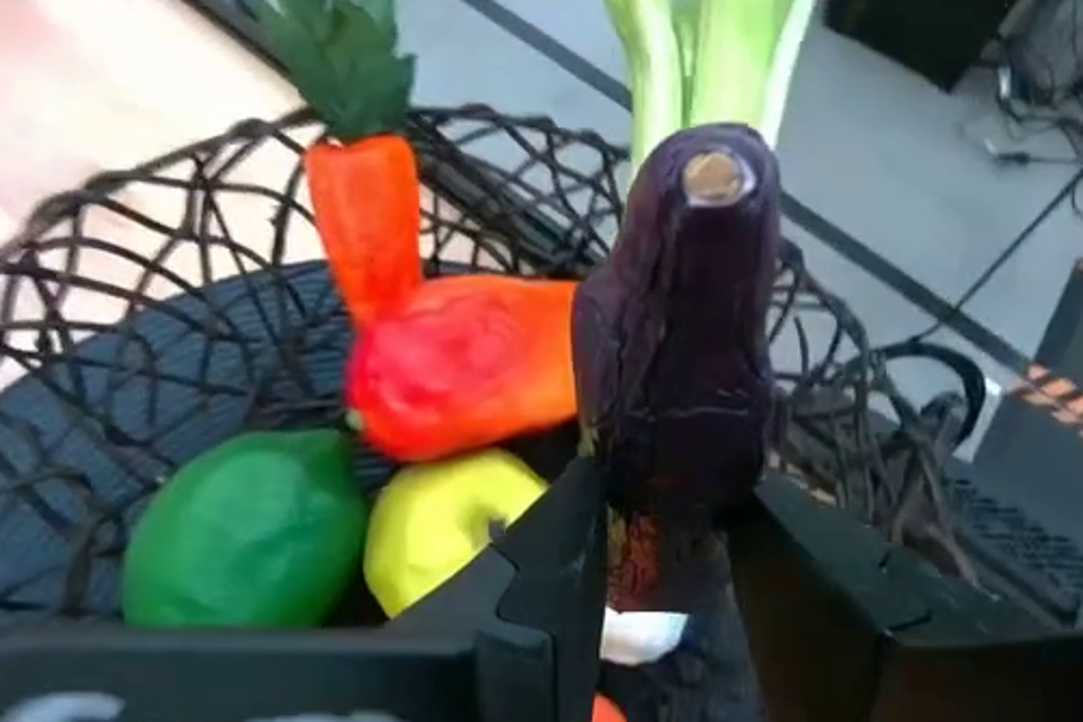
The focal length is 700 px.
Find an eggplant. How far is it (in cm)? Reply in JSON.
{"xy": [671, 303], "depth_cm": 7.9}
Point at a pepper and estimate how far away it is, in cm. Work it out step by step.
Pixel: (459, 364)
Endpoints: (460, 277), (460, 450)
Size in the image = 450 - 277 = 173 px
Real size ≈ 5.7 cm
Distance from the camera = focal length × real size / size in the image = 700 × 5.7 / 173 = 23.1 cm
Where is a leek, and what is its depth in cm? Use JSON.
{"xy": [714, 39], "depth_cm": 23.0}
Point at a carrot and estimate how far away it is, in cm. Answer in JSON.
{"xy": [329, 27], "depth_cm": 21.6}
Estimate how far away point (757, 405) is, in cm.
8.6
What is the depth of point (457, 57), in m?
1.716
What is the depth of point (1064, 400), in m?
1.517
